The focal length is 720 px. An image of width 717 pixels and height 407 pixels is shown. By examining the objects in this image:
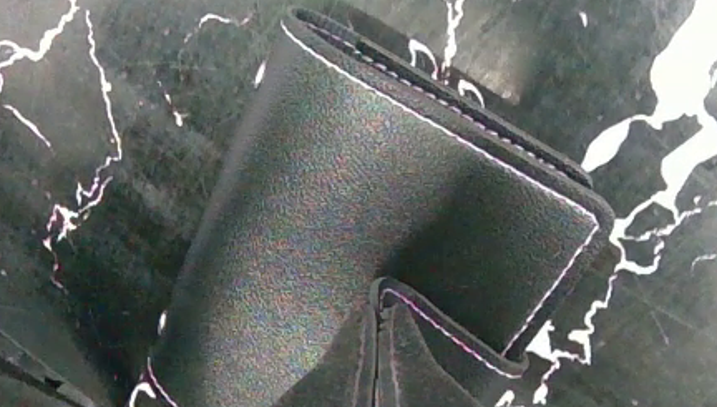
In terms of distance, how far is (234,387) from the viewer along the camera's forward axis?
174 mm

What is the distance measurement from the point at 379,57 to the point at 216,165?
53 millimetres

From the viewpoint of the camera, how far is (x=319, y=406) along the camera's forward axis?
0.296ft

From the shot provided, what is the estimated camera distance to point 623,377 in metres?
0.16

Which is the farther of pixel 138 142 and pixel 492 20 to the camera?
pixel 138 142

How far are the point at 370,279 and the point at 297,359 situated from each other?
2.9cm

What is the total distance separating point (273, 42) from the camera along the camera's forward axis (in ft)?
0.53

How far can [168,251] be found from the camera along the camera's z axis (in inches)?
7.61

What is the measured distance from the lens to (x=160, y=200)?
7.43 inches

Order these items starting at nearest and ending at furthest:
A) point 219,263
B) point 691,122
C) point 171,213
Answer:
1. point 691,122
2. point 219,263
3. point 171,213

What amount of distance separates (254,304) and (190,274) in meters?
0.02

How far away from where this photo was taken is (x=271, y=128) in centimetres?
15.1

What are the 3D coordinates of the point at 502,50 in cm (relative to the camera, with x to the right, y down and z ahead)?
(2.9, -3.1, 14.5)

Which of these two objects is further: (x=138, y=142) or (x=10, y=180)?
(x=10, y=180)

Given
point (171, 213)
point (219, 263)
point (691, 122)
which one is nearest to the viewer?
point (691, 122)

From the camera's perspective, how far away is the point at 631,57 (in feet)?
0.45

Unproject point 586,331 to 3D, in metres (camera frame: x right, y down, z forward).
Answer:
(0.051, 0.028, 0.157)

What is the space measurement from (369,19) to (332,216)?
42 mm

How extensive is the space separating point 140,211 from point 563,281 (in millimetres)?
111

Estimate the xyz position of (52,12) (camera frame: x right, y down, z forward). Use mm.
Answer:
(-76, -47, 182)

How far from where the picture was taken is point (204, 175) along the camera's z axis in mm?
181

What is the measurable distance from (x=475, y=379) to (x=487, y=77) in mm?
64
